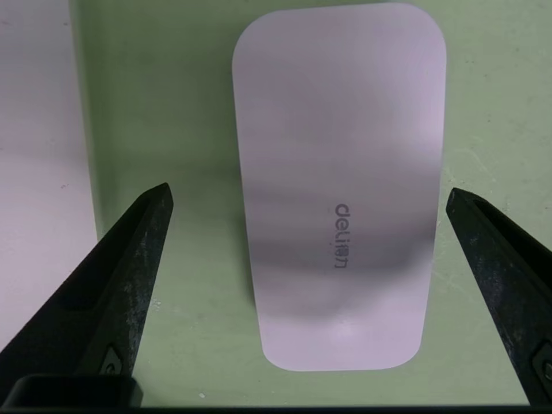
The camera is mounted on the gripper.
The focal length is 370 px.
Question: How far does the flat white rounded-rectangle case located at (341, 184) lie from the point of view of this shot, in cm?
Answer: 11.3 cm

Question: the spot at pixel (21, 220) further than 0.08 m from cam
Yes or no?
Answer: yes

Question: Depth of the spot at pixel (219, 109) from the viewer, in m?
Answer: 0.137 m

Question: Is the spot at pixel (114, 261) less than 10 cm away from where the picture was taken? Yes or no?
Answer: yes

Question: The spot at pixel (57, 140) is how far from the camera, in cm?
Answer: 14.5 cm

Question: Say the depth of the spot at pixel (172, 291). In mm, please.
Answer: 166 mm

